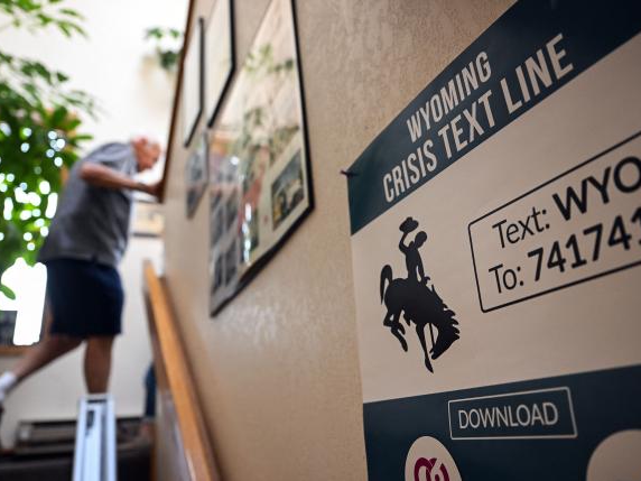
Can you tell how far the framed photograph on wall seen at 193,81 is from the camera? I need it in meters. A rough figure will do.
~3.79 meters
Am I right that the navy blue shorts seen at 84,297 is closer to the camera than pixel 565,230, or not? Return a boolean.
False
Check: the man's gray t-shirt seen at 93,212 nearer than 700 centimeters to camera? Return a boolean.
True
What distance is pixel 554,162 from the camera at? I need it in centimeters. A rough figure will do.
~170 centimeters
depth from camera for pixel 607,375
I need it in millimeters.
~1623 millimeters
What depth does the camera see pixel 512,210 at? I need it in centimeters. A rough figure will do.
~175 centimeters
